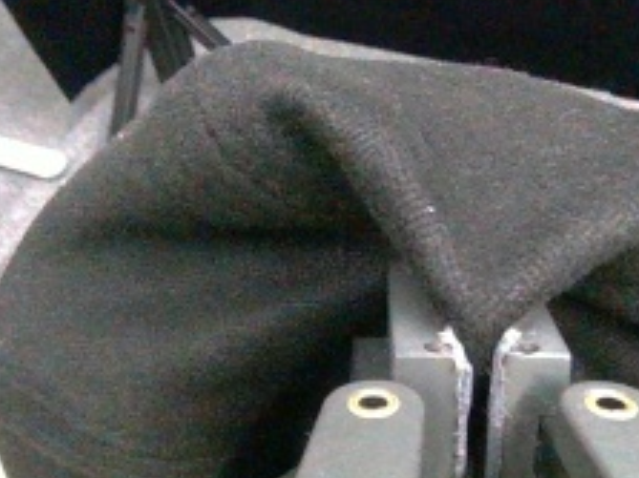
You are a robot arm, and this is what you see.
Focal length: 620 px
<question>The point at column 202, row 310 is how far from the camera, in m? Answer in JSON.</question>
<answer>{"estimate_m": 0.107}</answer>
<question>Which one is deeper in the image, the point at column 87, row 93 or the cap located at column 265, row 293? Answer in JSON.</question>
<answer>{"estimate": "point at column 87, row 93"}</answer>
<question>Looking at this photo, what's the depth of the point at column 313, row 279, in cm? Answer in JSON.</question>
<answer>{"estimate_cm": 10.6}</answer>
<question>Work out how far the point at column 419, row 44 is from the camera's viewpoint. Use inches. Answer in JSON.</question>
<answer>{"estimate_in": 58.1}</answer>
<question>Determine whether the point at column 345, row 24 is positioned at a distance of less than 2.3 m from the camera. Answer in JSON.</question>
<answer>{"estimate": true}</answer>
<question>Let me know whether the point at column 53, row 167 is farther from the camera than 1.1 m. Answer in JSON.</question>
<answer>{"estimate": true}</answer>
